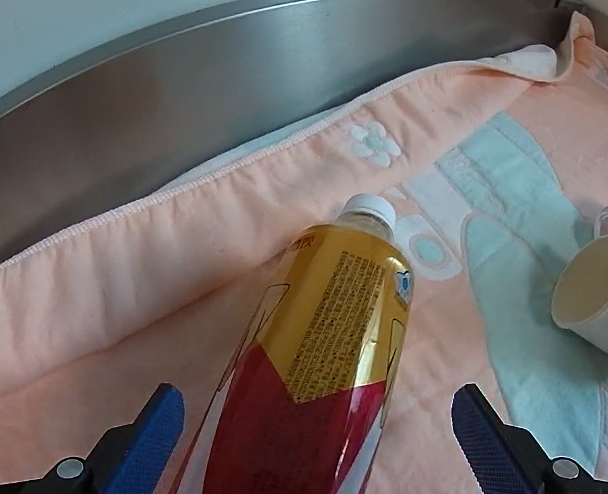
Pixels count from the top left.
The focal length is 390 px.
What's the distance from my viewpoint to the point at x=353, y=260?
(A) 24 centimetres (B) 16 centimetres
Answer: B
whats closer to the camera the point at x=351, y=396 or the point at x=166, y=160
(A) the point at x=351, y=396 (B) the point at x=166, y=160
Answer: A
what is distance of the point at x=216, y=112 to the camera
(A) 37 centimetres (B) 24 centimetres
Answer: B
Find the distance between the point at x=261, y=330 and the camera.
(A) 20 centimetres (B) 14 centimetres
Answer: B
